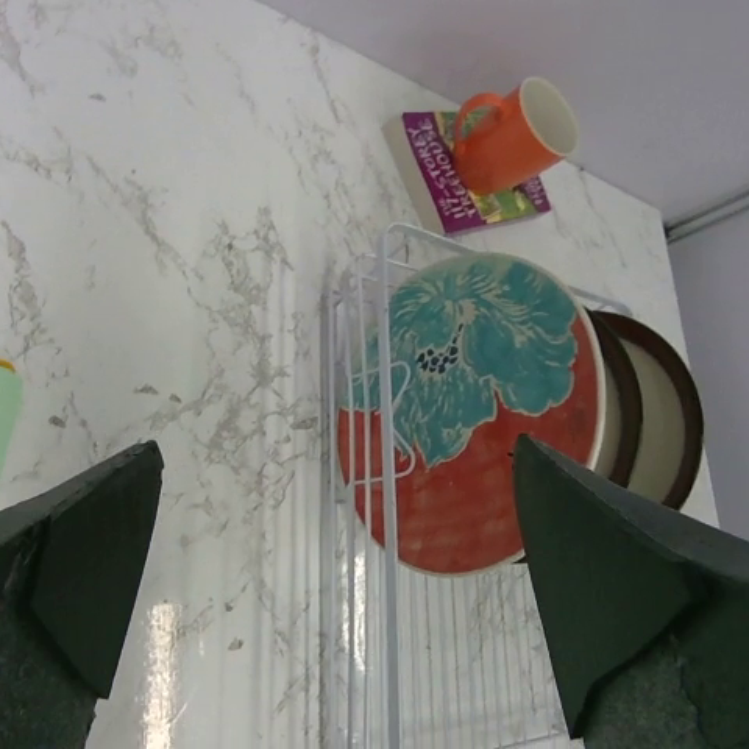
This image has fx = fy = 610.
remaining stroke from the gripper tips to the rack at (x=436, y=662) (centimeters)	5.7
the rack left/right of gripper	right
